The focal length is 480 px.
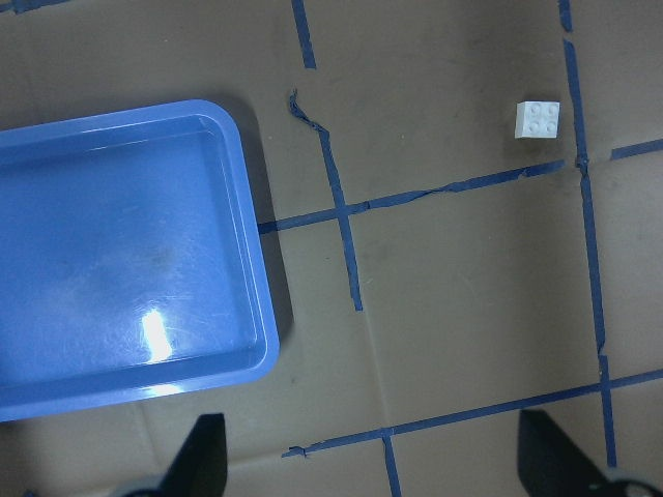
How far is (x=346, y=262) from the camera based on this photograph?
0.472 meters

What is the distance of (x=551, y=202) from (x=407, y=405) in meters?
0.252

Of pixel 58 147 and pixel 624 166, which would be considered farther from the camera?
pixel 624 166

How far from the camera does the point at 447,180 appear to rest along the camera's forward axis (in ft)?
1.511

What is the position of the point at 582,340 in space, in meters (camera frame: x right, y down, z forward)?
(0.253, 0.098, 0.494)

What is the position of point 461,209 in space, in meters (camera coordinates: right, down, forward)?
(0.120, -0.035, 0.466)

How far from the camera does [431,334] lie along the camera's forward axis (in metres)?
0.488

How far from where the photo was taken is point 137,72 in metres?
0.436

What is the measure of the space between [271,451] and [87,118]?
372 millimetres

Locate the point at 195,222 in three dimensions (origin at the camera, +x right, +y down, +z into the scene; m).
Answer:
(-0.137, -0.022, 0.460)

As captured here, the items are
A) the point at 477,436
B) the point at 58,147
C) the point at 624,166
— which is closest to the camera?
the point at 58,147

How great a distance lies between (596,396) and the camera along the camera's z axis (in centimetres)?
50.7

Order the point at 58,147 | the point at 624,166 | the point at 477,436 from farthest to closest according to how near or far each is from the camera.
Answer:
the point at 477,436 → the point at 624,166 → the point at 58,147

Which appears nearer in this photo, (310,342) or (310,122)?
(310,122)

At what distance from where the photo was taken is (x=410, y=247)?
18.56 inches

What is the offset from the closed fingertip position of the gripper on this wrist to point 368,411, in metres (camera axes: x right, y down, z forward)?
(0.021, 0.114, 0.342)

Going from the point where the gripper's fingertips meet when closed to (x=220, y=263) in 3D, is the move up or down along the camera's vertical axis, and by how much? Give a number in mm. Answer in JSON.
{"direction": "up", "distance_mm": 42}

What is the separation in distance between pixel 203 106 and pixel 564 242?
0.365m

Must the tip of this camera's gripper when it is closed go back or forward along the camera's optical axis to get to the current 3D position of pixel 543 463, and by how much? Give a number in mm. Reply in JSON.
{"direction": "back", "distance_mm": 32}

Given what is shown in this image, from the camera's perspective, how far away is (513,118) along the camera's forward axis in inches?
17.79

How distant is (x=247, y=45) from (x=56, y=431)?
1.427ft

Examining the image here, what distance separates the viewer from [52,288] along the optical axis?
1.532 ft

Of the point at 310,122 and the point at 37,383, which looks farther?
the point at 37,383

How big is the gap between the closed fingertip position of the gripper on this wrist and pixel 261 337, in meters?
0.316

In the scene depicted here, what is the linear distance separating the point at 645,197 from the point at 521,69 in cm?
17.8

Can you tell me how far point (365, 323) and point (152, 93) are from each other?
298mm

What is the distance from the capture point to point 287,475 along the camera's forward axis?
512mm
